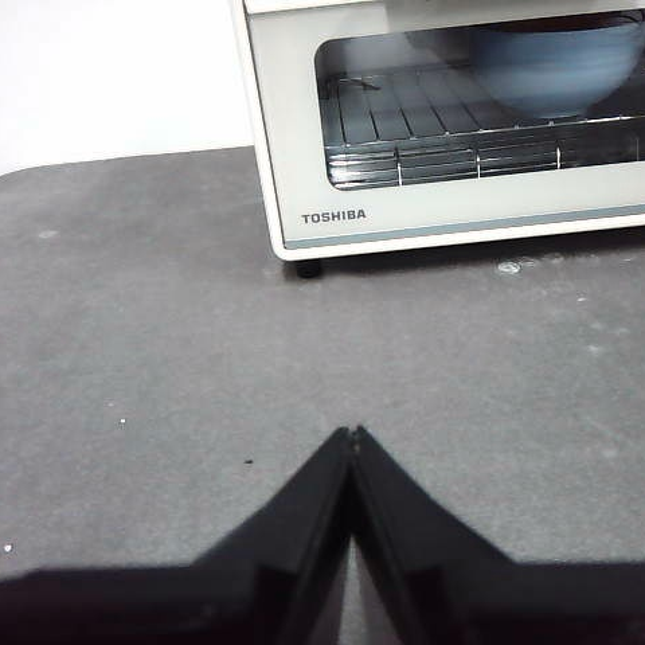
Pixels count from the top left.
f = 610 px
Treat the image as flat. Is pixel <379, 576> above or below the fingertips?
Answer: Below.
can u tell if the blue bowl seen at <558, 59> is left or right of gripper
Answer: Right.
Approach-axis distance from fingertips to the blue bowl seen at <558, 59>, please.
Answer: 10.9 inches.
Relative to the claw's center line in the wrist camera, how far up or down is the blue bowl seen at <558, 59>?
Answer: Up: 3.6 inches.
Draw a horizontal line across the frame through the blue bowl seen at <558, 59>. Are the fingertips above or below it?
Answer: Below.
